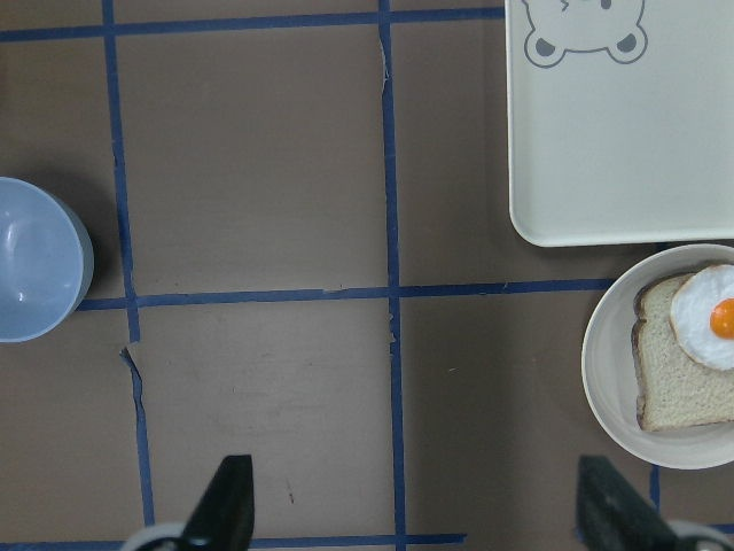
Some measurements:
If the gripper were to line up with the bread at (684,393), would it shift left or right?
Right.

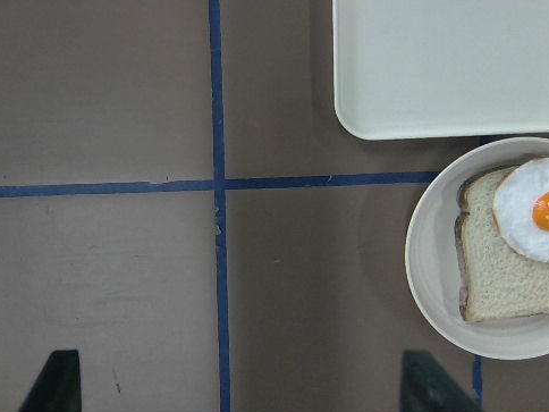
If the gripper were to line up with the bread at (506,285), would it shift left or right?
Right.

